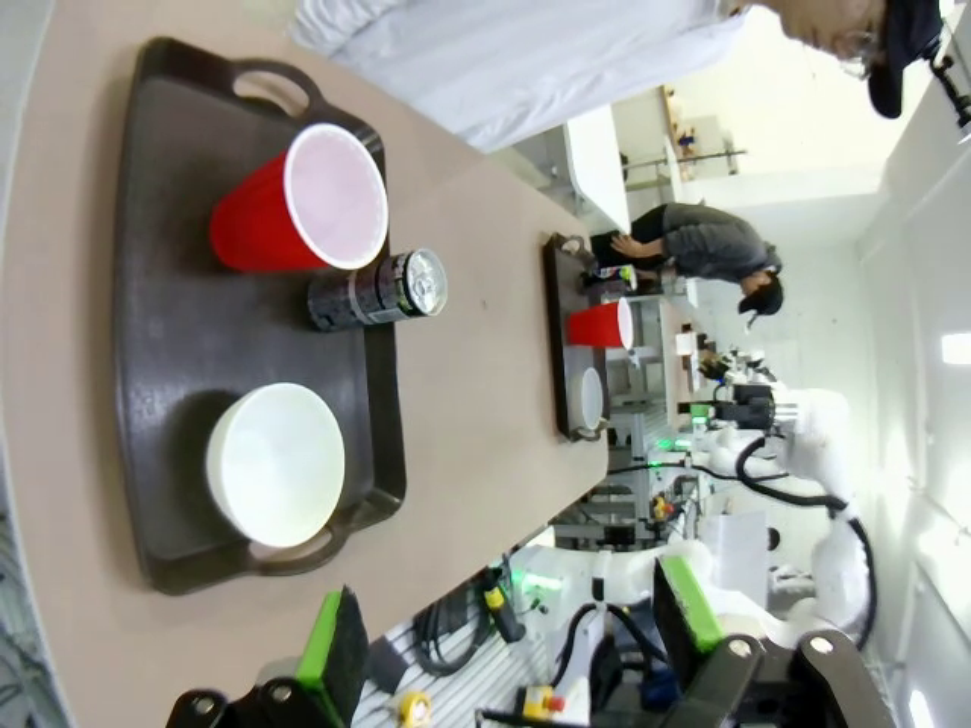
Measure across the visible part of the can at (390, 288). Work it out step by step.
Real span ~ 12.3 cm
Edge pixels: (309, 303), (444, 279)
Span in the image = sqrt((444 - 309)**2 + (303 - 279)**2) = 137 px
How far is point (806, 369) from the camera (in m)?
4.37
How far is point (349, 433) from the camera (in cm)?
51.4
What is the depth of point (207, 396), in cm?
37.8
